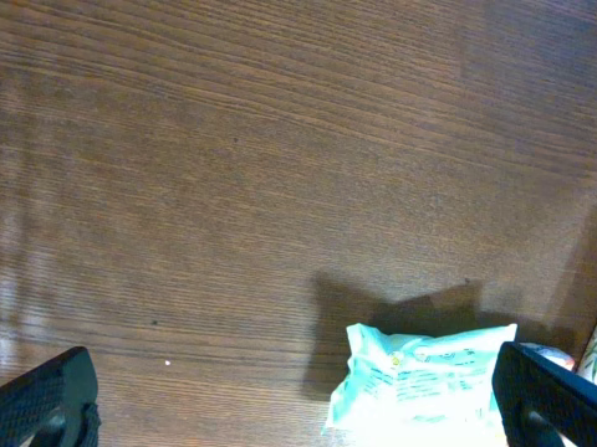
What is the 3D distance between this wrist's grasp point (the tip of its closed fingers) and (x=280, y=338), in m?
0.18

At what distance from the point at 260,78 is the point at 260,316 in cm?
15.0

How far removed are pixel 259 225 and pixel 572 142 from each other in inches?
8.85

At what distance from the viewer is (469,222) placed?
278mm

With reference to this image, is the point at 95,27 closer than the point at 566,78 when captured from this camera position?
Yes

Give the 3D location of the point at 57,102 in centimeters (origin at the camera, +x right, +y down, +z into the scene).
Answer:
(-13.7, -6.9, 22.8)

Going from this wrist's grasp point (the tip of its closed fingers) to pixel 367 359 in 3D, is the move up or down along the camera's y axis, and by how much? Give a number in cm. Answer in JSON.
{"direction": "down", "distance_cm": 5.0}

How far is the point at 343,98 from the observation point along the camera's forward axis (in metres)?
0.25

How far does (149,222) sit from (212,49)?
110mm

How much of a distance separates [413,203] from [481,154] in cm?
5.7

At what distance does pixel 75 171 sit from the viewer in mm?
235

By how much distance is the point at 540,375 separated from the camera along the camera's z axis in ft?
0.26

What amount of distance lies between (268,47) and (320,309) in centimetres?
16.9

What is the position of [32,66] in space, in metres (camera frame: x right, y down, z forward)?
(-0.148, -0.088, 0.223)

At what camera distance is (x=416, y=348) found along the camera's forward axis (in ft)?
0.85

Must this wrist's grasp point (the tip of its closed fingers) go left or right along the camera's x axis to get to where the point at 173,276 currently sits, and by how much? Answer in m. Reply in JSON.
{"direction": "left", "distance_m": 0.077}

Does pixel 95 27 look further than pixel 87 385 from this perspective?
Yes

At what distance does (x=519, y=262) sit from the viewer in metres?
0.29

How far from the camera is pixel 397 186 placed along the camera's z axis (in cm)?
26.6

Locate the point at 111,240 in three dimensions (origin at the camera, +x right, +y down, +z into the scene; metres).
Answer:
(-0.114, 0.010, 0.245)

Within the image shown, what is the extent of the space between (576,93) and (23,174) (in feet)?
1.17

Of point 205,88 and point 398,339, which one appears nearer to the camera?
point 205,88

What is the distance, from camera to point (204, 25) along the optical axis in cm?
23.2

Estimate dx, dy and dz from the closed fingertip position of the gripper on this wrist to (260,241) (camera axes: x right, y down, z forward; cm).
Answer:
(-2.3, -2.2, 16.3)

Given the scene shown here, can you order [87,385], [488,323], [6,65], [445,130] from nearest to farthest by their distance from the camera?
1. [87,385]
2. [6,65]
3. [445,130]
4. [488,323]

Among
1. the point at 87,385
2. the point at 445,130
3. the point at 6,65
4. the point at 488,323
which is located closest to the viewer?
the point at 87,385

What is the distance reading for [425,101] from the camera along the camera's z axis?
0.26 m
